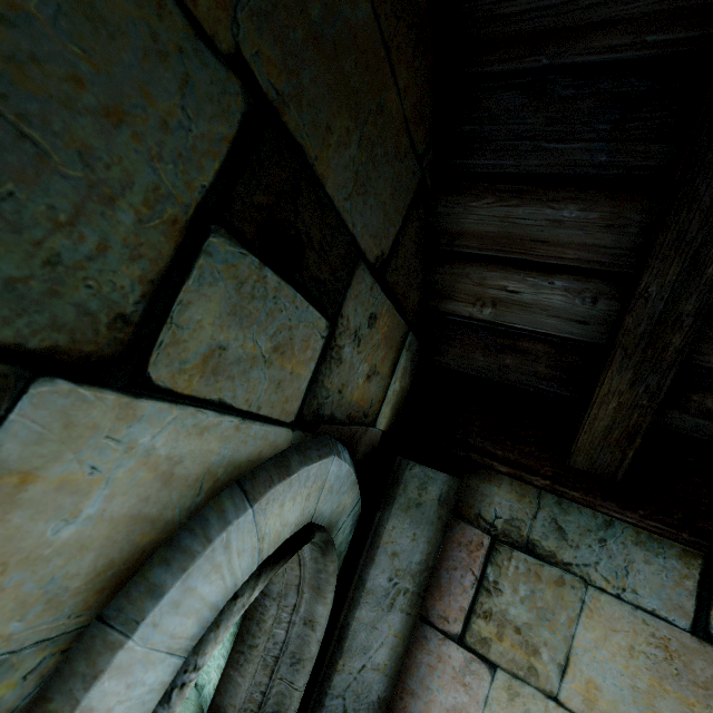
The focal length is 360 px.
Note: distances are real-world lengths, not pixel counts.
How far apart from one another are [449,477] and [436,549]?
30cm

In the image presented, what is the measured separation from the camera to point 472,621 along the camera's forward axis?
147 cm

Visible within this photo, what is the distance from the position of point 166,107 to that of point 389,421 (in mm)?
1395

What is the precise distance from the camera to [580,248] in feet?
3.94

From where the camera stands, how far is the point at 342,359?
1120 mm

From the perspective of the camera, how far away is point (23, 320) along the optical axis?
16.7 inches

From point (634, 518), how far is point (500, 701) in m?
0.86

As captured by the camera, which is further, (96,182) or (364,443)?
(364,443)

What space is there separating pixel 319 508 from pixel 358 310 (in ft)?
2.12

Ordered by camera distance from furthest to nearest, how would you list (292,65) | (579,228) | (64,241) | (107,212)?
(579,228), (292,65), (107,212), (64,241)

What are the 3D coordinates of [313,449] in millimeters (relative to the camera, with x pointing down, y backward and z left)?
(278, -1066, 128)

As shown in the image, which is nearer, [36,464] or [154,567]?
[36,464]

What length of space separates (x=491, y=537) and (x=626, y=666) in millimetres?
563

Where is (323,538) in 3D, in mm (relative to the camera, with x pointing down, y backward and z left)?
(586, -1147, 106)

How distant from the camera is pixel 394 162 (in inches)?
42.6

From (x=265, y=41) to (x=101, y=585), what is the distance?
96 centimetres

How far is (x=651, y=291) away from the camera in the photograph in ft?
3.47

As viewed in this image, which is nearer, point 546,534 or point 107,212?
point 107,212

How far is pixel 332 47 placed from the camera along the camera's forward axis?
74cm

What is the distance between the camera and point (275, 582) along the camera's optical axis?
4.45 ft

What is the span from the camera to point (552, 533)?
1456mm

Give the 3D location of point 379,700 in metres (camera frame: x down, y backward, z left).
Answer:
(1.35, -1.40, -0.09)

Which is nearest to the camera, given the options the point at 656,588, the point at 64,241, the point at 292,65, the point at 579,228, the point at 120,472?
the point at 64,241
